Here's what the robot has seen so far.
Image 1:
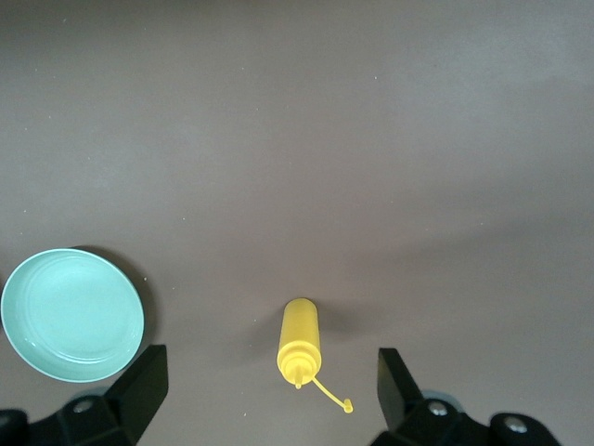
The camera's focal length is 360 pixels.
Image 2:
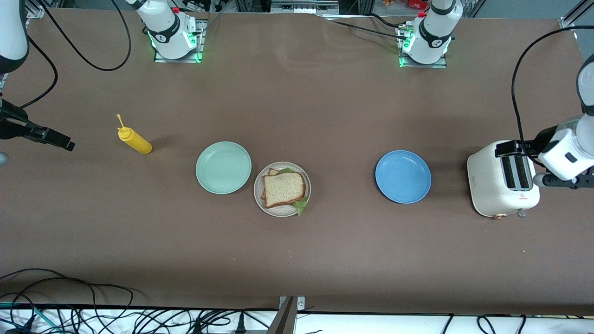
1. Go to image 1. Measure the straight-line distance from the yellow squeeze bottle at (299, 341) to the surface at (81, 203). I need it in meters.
0.360 m
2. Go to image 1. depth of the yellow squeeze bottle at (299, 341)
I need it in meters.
0.382 m
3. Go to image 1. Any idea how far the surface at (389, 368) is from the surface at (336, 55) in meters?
0.428 m
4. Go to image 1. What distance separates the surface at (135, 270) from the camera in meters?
0.512 m
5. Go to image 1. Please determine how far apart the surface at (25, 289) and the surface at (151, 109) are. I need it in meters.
0.315 m
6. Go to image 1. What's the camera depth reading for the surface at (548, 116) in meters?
0.470 m
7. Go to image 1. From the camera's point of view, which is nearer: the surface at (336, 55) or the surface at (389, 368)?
the surface at (389, 368)
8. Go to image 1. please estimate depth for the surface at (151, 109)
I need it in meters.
0.474 m
